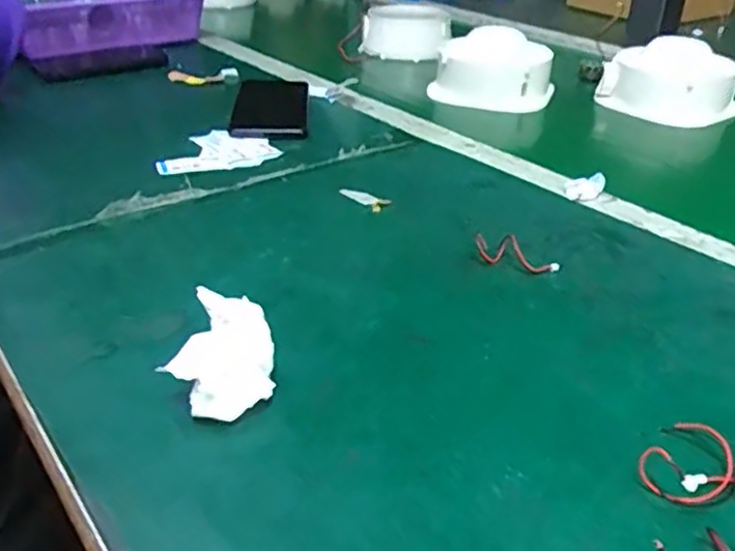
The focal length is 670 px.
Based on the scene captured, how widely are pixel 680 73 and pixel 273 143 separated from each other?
0.44m

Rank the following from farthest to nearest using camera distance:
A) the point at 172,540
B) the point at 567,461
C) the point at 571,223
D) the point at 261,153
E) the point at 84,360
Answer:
the point at 261,153 → the point at 571,223 → the point at 84,360 → the point at 567,461 → the point at 172,540

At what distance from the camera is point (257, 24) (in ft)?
4.14

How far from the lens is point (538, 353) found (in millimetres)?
361

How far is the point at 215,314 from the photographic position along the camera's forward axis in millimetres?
330

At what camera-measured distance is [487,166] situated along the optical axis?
0.59m

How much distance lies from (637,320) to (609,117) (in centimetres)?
44.0

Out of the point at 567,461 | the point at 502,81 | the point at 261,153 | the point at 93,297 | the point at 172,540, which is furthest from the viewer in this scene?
the point at 502,81

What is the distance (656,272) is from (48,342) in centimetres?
37.2

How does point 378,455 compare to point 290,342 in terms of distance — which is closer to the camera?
point 378,455

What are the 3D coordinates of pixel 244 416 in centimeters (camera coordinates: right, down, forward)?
(-5.7, 6.6, 31.6)

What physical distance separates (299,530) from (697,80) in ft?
2.11

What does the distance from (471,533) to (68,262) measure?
31.0 cm

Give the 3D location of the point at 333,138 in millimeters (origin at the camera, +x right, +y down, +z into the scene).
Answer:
(-31, -126, 618)

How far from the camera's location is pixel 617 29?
100.9 centimetres

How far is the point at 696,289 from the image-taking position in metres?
0.42

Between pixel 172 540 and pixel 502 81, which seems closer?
pixel 172 540

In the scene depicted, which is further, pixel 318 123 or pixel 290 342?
pixel 318 123

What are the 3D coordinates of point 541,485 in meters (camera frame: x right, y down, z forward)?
(0.074, 0.089, 0.286)

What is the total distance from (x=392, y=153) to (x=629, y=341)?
1.002 ft

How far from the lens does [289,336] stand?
0.37m

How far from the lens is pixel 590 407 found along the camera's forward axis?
0.32 meters

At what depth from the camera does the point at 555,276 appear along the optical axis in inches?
17.09
